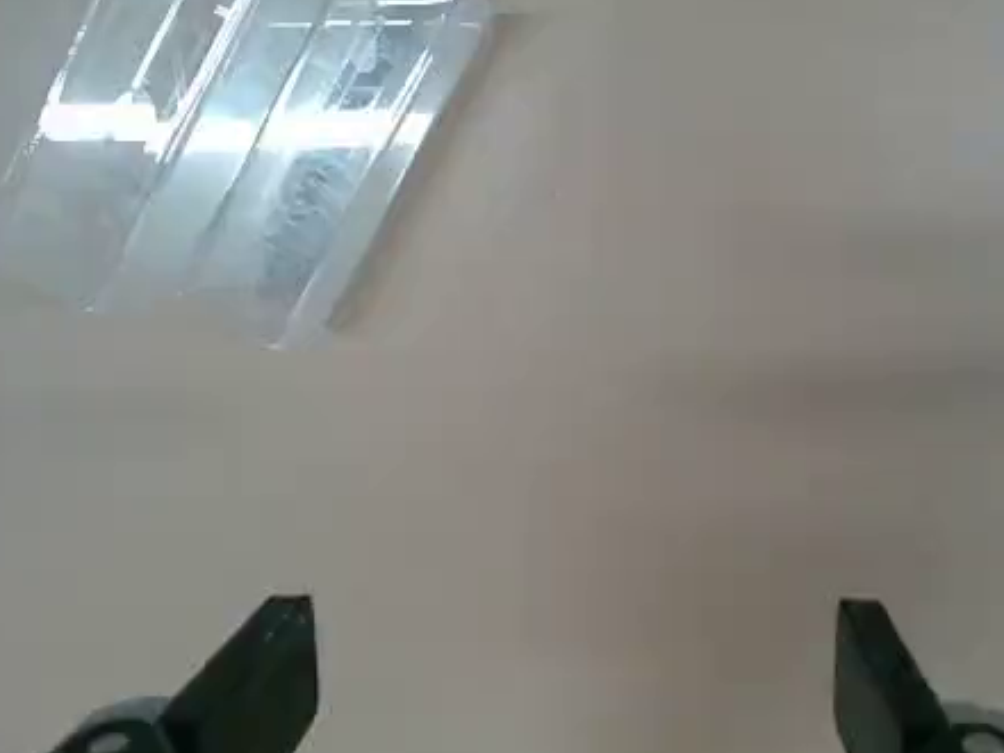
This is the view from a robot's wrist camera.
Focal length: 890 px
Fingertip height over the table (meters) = 0.428
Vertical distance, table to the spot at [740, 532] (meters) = 0.000
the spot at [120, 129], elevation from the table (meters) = 0.015
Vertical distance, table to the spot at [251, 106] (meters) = 0.015
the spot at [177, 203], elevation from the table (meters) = 0.015
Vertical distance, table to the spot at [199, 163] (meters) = 0.015
